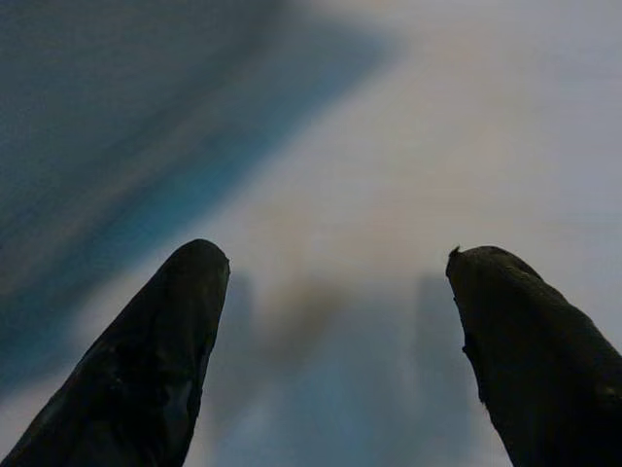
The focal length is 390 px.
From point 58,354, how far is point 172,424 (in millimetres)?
87

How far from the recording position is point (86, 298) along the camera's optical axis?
0.436 ft

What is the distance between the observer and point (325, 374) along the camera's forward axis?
130mm

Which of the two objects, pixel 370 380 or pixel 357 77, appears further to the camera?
pixel 357 77

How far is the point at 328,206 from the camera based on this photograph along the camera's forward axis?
149 millimetres

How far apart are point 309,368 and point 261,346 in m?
0.017

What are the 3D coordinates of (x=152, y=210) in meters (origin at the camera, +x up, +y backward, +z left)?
(0.007, -0.143, 0.058)

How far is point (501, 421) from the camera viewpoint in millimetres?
76

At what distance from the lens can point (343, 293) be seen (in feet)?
0.454

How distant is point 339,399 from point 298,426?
15 mm

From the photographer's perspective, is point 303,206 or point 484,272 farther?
point 303,206

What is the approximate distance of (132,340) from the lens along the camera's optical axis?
6.4cm

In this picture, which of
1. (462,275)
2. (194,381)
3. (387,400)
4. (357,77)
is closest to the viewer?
(194,381)

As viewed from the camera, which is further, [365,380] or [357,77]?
[357,77]

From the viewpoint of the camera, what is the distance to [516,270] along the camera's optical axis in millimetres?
80

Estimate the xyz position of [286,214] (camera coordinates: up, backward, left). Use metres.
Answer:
(0.006, -0.147, 0.009)

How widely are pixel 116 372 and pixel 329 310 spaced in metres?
0.085

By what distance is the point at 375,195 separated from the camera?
15.0 cm

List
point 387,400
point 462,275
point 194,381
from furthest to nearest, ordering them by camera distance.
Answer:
point 387,400
point 462,275
point 194,381

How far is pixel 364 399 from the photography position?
0.128m

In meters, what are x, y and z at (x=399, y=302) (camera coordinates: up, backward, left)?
(-0.025, -0.137, -0.031)

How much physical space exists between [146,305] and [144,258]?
7.3 cm

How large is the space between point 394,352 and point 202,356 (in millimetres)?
75
